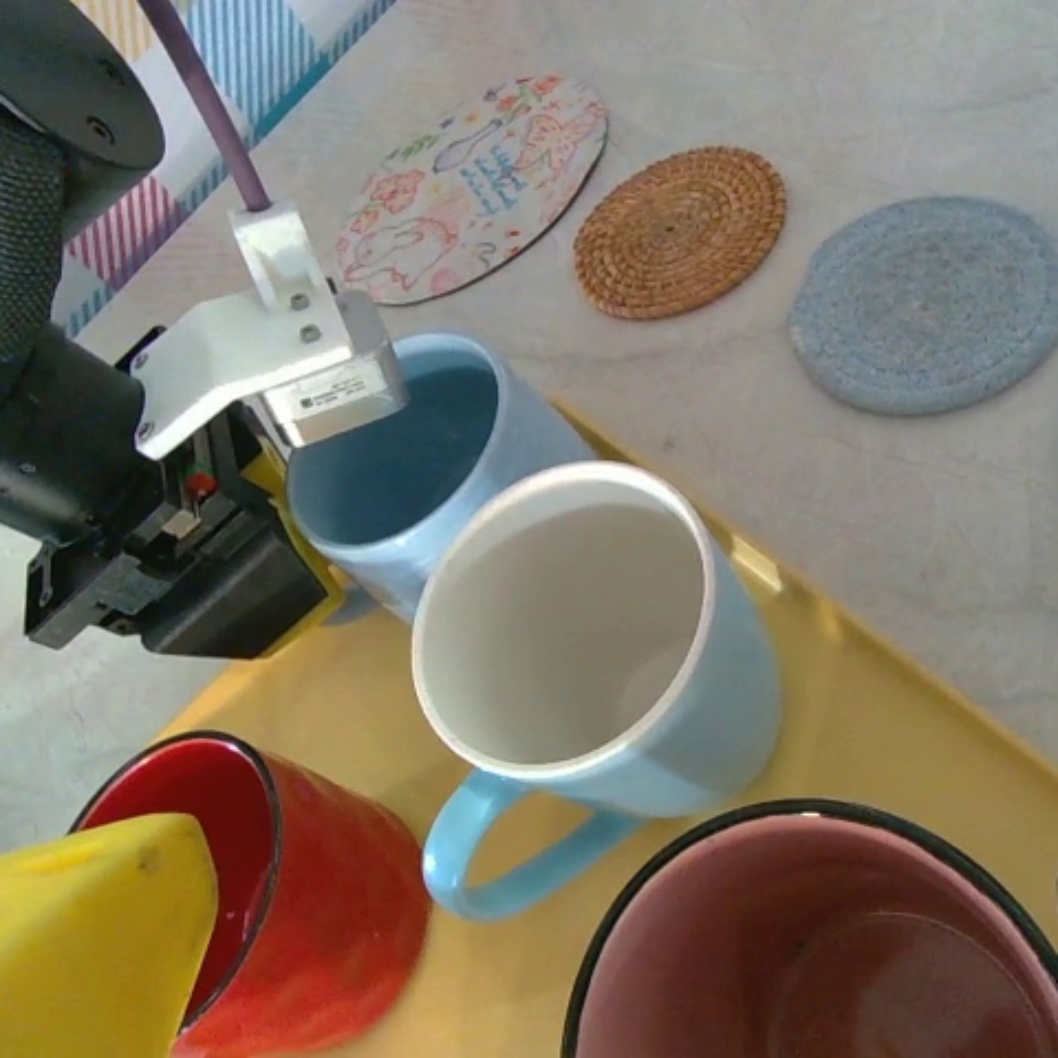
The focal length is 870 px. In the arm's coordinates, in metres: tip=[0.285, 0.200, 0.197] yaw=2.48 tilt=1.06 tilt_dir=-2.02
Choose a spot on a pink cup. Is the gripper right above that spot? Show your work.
Pink cup: at (834, 959)
Where the gripper would land: (868, 986)
Gap right in the picture: about -0.008 m
Gap up in the picture: about 0.007 m
Picture right, in the arm's axes = (cos(yaw), sin(yaw)) = (cos(2.48), sin(2.48)) = (-0.789, 0.614)
Picture up, in the arm's axes = (-sin(yaw), cos(yaw)) = (-0.614, -0.789)
Move = gap right * picture right + gap up * picture up = -0.008 * (-0.789, 0.614) + 0.007 * (-0.614, -0.789) = (0.002, -0.010) m
New position = tip + move = (0.285, 0.200) + (0.002, -0.010) = (0.287, 0.190) m
Distance to move = sqrt(0.002^2 + (-0.010)^2) = 0.010 m
Lined up (within 0.02 m)? 0.010 < 0.02, so yes
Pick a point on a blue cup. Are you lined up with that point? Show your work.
Blue cup: at (404, 472)
Where the gripper would land: (868, 986)
Gap right in the picture: about -0.151 m
Gap up in the picture: about 0.188 m
Picture right, in the arm's axes = (cos(yaw), sin(yaw)) = (cos(2.48), sin(2.48)) = (-0.789, 0.614)
Picture up, in the arm's axes = (-sin(yaw), cos(yaw)) = (-0.614, -0.789)
Move = gap right * picture right + gap up * picture up = -0.151 * (-0.789, 0.614) + 0.188 * (-0.614, -0.789) = (0.004, -0.241) m
New position = tip + move = (0.285, 0.200) + (0.004, -0.241) = (0.289, -0.041) m
Distance to move = sqrt(0.004^2 + (-0.241)^2) = 0.241 m
Lined up (within 0.02 m)? 0.241 >= 0.02, so no
